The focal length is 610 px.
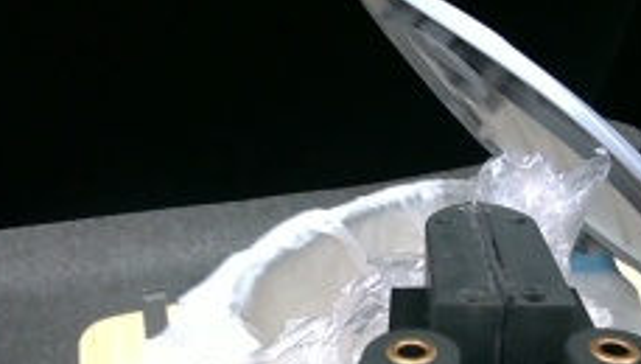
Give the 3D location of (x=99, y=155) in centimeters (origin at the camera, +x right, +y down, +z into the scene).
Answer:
(-43.7, -5.1, 131.8)

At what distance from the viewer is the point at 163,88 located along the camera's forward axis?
124.8 cm

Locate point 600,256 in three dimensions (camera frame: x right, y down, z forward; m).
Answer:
(0.158, 0.042, 0.321)

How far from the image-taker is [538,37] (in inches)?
54.99

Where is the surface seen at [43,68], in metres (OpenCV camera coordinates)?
(-0.481, -0.198, 1.179)

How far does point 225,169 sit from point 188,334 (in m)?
1.11

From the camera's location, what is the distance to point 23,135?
4.117 ft

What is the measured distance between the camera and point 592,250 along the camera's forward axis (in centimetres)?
32.5

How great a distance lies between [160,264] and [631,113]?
54.31 inches

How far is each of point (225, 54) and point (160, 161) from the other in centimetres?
28.3

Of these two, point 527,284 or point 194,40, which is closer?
point 527,284

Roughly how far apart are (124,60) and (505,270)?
1191mm

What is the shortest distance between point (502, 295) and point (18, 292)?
61.54 inches

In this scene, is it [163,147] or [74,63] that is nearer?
[74,63]

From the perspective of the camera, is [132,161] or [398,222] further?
[132,161]

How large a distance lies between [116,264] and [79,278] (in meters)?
0.08

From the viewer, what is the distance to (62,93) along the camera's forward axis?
47.90 inches

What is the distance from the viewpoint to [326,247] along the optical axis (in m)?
0.36

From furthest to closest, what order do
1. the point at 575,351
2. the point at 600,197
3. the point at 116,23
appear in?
the point at 116,23, the point at 600,197, the point at 575,351

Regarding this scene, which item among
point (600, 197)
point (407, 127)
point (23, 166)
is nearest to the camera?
point (600, 197)

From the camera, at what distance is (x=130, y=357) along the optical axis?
1.841 ft

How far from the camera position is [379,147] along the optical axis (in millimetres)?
1478

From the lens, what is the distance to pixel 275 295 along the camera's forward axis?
0.35 meters
